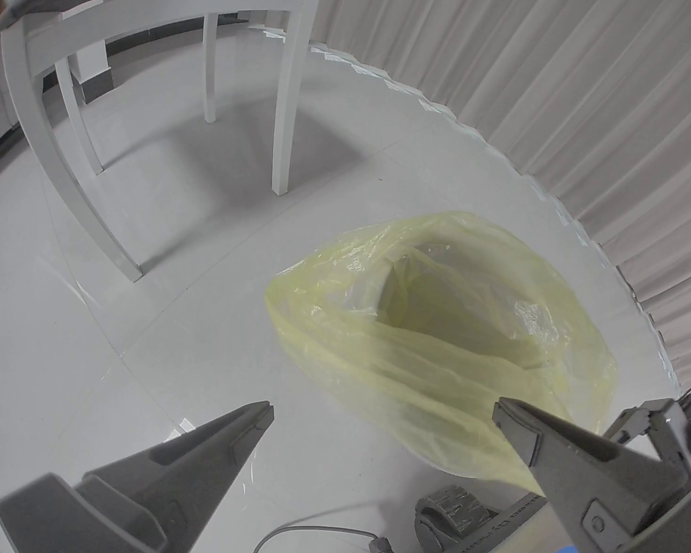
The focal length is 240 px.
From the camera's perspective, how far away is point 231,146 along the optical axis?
559 millimetres

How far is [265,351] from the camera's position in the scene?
1.195ft

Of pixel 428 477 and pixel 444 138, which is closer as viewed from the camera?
pixel 428 477

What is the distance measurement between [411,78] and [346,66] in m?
0.360

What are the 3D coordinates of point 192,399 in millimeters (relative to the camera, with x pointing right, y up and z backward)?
(-229, -176, -303)

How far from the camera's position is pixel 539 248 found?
2.344 feet

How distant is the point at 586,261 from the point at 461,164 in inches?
31.11

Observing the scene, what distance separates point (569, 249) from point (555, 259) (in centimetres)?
20.8

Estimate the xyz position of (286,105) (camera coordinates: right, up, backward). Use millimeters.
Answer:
(-102, 277, -346)

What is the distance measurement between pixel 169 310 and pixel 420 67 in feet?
4.763

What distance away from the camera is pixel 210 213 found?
17.89 inches

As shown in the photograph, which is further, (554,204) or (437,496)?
(554,204)

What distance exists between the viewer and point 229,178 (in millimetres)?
507

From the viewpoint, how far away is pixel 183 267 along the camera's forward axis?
1.285ft

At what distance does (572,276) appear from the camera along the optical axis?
0.711m

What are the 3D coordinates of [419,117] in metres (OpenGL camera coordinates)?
(0.312, 0.716, -0.936)

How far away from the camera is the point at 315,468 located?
296mm

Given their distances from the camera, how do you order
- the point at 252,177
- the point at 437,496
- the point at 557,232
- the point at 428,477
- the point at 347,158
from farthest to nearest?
1. the point at 557,232
2. the point at 347,158
3. the point at 252,177
4. the point at 428,477
5. the point at 437,496

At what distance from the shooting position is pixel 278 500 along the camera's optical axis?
26.0cm

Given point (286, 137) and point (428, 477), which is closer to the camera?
point (428, 477)

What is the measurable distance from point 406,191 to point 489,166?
0.591 metres

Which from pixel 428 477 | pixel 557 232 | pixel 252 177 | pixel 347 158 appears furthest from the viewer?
pixel 557 232

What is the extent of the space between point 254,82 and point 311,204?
69.6 centimetres
